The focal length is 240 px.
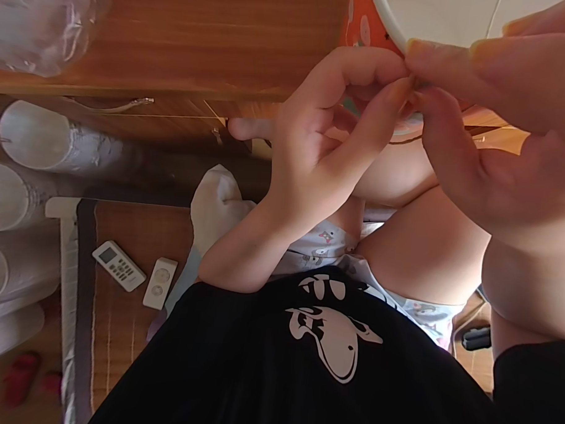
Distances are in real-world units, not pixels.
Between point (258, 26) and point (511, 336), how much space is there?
431mm

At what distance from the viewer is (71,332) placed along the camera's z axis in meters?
0.593

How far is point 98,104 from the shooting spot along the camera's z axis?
375 mm

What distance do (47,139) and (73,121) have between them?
0.382ft

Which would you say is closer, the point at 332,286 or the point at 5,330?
the point at 332,286

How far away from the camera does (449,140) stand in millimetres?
122

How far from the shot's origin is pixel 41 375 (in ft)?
3.225

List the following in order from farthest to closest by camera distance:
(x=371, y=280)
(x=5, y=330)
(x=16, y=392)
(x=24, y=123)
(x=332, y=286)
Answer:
(x=16, y=392), (x=5, y=330), (x=24, y=123), (x=371, y=280), (x=332, y=286)

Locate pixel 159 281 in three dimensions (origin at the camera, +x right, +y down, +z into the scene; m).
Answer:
(-0.300, 0.170, 0.580)

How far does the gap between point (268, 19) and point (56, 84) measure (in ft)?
0.758

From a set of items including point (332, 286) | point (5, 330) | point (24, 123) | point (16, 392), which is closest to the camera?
point (332, 286)

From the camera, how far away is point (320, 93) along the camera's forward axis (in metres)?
0.130

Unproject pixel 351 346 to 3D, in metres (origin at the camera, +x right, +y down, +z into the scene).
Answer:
(0.083, 0.162, 0.286)

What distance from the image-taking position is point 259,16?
24.7 cm

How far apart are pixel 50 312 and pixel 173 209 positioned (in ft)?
2.387

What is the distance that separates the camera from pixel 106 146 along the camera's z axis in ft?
2.202

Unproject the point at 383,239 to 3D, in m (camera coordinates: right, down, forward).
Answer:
(0.190, 0.051, 0.444)

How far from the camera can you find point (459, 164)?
12.5cm

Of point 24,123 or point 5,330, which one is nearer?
point 24,123

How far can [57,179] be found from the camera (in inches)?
25.66

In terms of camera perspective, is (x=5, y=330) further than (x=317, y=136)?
Yes

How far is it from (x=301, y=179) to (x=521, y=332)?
11.98 inches

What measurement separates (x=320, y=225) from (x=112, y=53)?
14.49 inches
